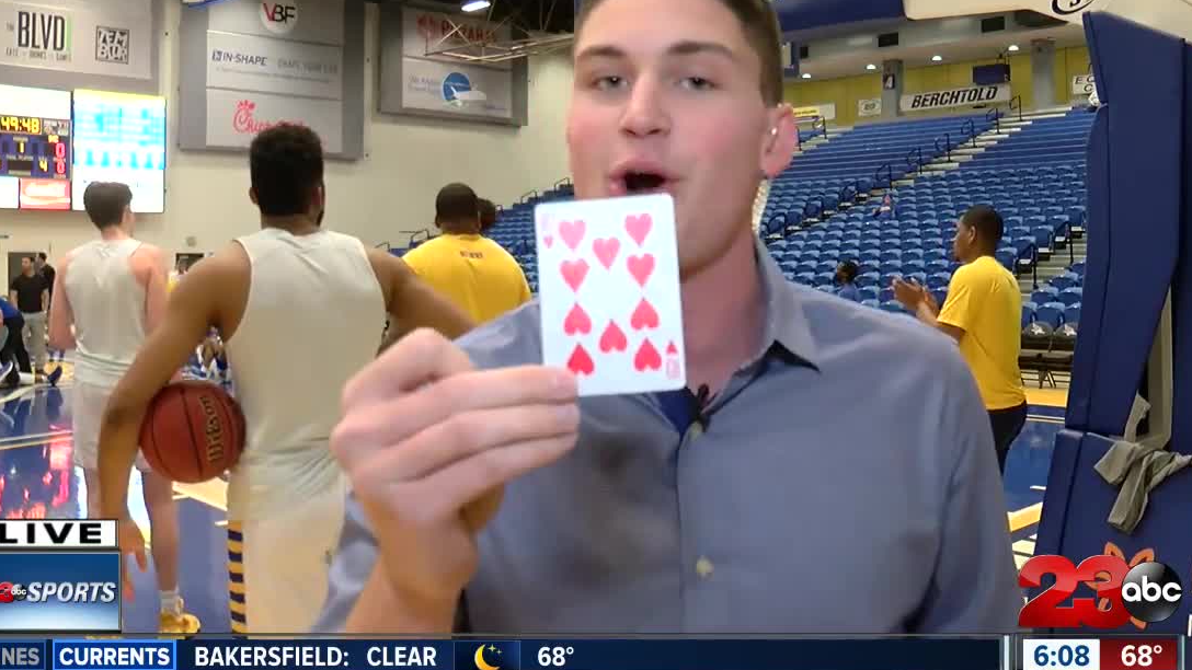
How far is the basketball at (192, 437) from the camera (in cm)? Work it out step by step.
Edge pixels: (140, 433), (244, 432)
True size ≈ 27.0 cm
Size in pixels = sqrt((244 - 140)^2 + (433 - 432)^2) = 104 px
Focal length ≈ 980 px
Depth = focal length * true size / size in pixels = 980 * 27.0 / 104 = 254.4 cm
